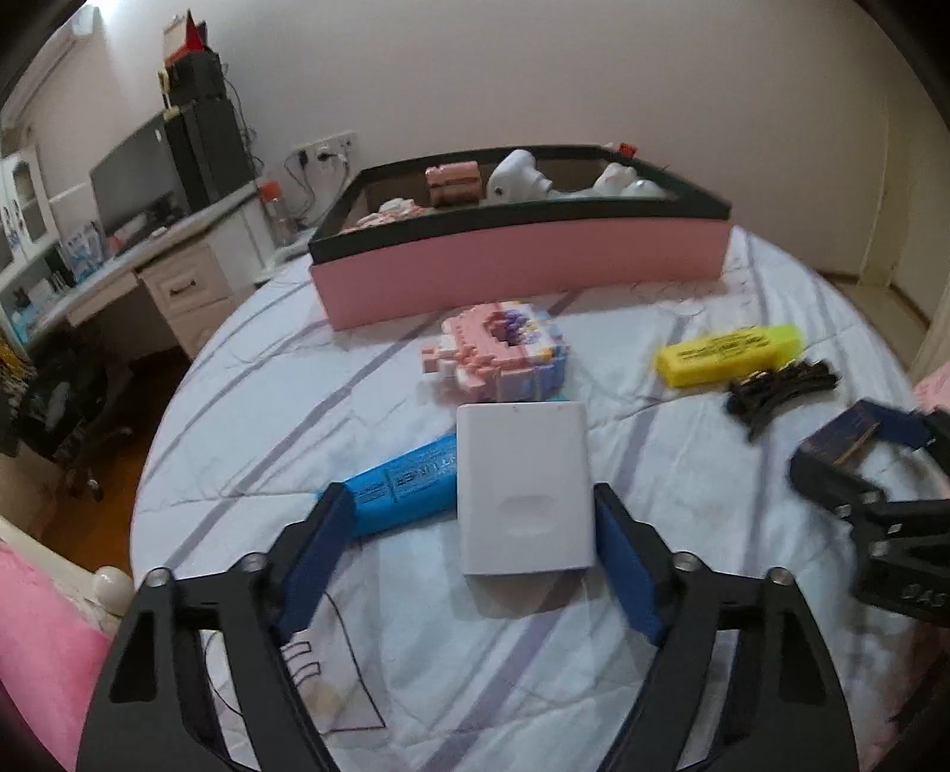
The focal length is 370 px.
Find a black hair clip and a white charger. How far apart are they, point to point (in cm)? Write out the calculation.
Black hair clip: at (753, 400), depth ≈ 12.7 cm
White charger: at (526, 497), depth ≈ 9.5 cm
Difference across the image ≈ 11.6 cm
Depth difference = 12.7 − 9.5 = 3.2 cm
Distance = √(difference across the image² + depth difference²) = √(11.6² + 3.2²) = 12.0 cm
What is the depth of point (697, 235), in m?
0.19
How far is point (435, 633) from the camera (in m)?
0.09
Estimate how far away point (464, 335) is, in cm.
15.3
